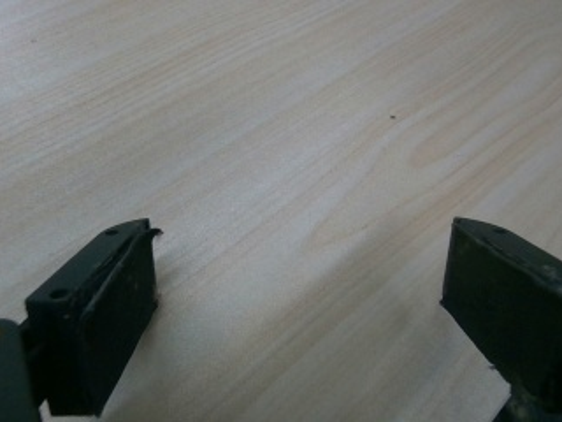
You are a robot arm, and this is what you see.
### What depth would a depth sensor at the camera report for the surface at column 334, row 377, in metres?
Approx. 0.102 m

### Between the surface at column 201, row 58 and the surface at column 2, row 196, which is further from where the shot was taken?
The surface at column 201, row 58

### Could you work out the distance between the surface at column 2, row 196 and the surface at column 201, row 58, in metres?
Approx. 0.078 m

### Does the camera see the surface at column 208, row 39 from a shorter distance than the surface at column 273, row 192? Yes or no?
No

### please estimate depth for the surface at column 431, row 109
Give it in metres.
Approx. 0.146 m

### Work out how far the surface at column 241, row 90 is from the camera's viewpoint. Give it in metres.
Approx. 0.135 m

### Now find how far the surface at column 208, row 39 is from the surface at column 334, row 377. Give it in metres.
Approx. 0.123 m

